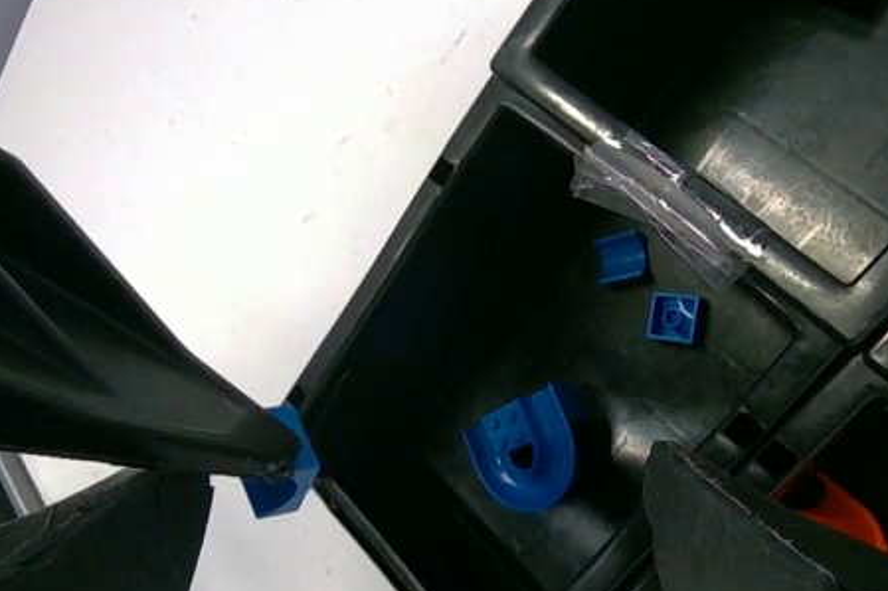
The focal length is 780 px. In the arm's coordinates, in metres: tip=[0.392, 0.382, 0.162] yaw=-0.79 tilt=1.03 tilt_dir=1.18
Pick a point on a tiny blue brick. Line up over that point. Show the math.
Tiny blue brick: pixel (299, 467)
Where the gripper would land: (667, 428)
Gap right in the image ≈ -0.018 m
Gap up in the image ≈ -0.001 m
Image right, in the arm's axes = (cos(yaw), sin(yaw)) = (cos(-0.79), sin(-0.79)) = (0.704, -0.710)
Image up, in the arm's axes = (-sin(yaw), cos(yaw)) = (0.710, 0.704)
Move = gap right × image right + gap up × image up = -0.018 × (0.704, -0.710) + (-0.001) × (0.710, 0.704) = (-0.013, 0.012) m
Target = tip + move = (0.392, 0.382) + (-0.013, 0.012) = (0.379, 0.394) m
Distance to move = √((-0.013)² + 0.012²) = 0.018 m
Lined up already (within 0.02 m)? 0.018 < 0.02, so yes
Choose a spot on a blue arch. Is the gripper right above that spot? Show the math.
Blue arch: pixel (527, 447)
Where the gripper would land: (667, 428)
Gap right in the image ≈ -0.048 m
Gap up in the image ≈ -0.007 m
Image right, in the arm's axes = (cos(yaw), sin(yaw)) = (cos(-0.79), sin(-0.79)) = (0.704, -0.710)
Image up, in the arm's axes = (-sin(yaw), cos(yaw)) = (0.710, 0.704)
Move = gap right × image right + gap up × image up = -0.048 × (0.704, -0.710) + (-0.007) × (0.710, 0.704) = (-0.039, 0.029) m
Target = tip + move = (0.392, 0.382) + (-0.039, 0.029) = (0.353, 0.411) m
Distance to move = √((-0.039)² + 0.029²) = 0.049 m
Lined up (within 0.02 m)? 0.049 ≥ 0.02, so no
